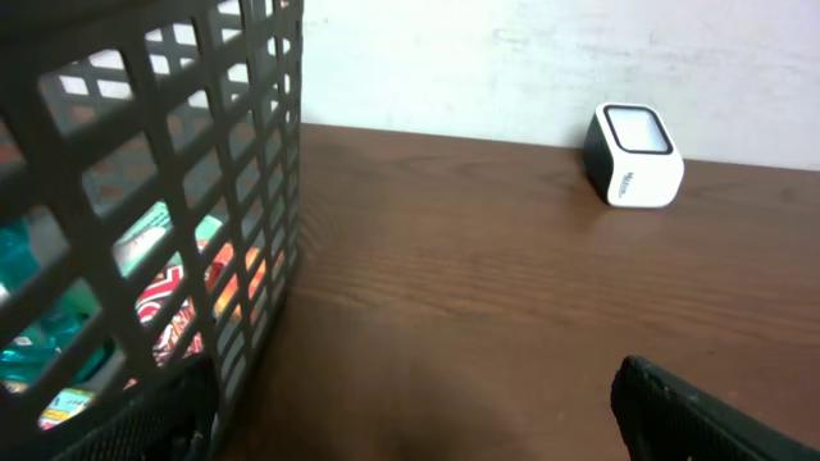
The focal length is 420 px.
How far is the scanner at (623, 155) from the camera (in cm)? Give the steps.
Physical size ≈ 11.6 cm
Edges: (582, 155), (680, 155)
Apparent size = 680 - 582 = 98 px
Distance = focal length * physical size / apparent size = 420 * 11.6 / 98 = 49.7 cm
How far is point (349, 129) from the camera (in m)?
0.628
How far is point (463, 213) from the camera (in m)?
0.480
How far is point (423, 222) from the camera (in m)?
0.462
